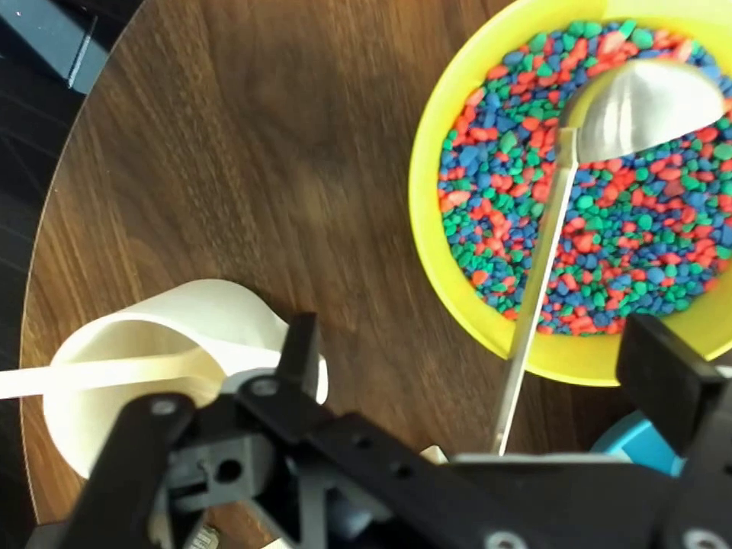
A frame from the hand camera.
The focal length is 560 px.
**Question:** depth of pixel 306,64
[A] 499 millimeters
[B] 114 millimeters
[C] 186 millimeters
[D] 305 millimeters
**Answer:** [D] 305 millimeters

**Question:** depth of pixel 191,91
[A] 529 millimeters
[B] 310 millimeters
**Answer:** [B] 310 millimeters

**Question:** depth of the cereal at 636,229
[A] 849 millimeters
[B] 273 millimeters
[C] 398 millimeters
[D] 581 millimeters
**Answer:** [B] 273 millimeters

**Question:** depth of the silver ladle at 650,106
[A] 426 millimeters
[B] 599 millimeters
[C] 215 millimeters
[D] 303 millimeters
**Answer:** [C] 215 millimeters

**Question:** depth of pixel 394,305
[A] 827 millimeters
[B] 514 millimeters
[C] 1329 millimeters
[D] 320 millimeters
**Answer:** [D] 320 millimeters

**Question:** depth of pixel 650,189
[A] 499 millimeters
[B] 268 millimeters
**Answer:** [B] 268 millimeters

